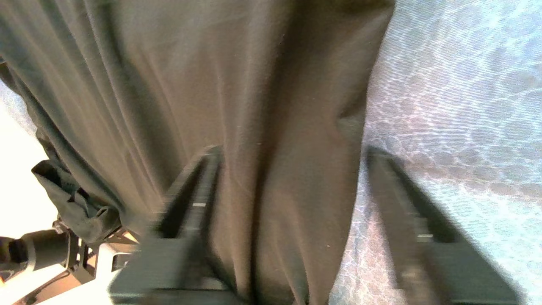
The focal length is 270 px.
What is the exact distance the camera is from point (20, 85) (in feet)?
0.926

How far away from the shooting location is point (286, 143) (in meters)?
0.134

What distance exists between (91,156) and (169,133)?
0.149m

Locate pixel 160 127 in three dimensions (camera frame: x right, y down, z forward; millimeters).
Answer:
(-76, -18, 184)

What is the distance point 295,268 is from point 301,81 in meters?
0.103

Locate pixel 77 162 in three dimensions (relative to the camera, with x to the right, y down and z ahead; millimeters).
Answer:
(-209, 9, 288)

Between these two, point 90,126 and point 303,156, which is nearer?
point 303,156

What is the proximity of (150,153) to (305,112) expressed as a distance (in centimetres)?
12.1

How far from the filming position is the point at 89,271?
59.9 centimetres

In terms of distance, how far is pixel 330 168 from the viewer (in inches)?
4.90

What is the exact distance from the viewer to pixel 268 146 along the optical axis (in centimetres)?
13.7

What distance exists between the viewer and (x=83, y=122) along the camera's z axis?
25.6 centimetres

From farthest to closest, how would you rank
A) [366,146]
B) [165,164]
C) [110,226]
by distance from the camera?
[110,226]
[165,164]
[366,146]

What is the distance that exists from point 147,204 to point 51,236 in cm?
50.9

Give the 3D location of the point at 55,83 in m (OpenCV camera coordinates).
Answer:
(-0.210, -0.068, 0.259)

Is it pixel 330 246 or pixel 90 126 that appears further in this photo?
pixel 90 126

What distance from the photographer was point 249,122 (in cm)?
13.1

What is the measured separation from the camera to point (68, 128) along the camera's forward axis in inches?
10.72

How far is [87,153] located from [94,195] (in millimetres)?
48

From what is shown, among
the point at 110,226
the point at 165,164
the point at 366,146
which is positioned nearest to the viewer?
the point at 366,146

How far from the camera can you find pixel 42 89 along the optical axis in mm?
269

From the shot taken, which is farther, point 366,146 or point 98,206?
point 98,206

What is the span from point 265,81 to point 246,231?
0.301 ft
